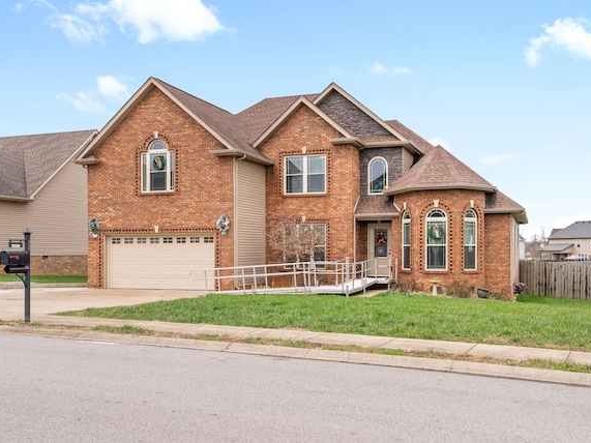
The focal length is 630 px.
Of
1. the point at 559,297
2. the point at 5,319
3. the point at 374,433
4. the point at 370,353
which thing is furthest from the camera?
the point at 559,297

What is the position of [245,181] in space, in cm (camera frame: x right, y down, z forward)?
(-191, -153, 2406)

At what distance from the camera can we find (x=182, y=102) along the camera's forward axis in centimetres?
2400

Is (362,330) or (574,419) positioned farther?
(362,330)

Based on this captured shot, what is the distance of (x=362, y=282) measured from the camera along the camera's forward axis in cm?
2230

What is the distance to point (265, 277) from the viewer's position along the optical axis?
23.1 m

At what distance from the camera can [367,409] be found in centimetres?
696

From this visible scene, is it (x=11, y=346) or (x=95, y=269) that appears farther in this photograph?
(x=95, y=269)

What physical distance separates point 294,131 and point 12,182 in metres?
17.9

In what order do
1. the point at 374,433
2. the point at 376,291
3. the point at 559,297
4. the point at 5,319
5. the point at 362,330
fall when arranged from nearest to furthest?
the point at 374,433
the point at 362,330
the point at 5,319
the point at 376,291
the point at 559,297

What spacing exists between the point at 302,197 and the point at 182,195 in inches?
187

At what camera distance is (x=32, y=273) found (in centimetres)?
3474

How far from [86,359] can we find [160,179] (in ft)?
50.0

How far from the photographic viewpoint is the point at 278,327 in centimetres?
1277

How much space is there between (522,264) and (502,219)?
772 cm

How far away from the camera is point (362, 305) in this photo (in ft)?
53.1

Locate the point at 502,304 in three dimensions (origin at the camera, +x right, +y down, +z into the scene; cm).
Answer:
(603, 243, 1815)

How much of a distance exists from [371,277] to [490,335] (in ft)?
43.8

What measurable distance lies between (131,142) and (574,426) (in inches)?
840

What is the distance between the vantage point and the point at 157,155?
24.5 m

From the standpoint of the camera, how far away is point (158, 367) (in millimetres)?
9264

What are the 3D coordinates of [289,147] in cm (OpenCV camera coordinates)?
(-25, -300, 2533)

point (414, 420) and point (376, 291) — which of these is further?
point (376, 291)
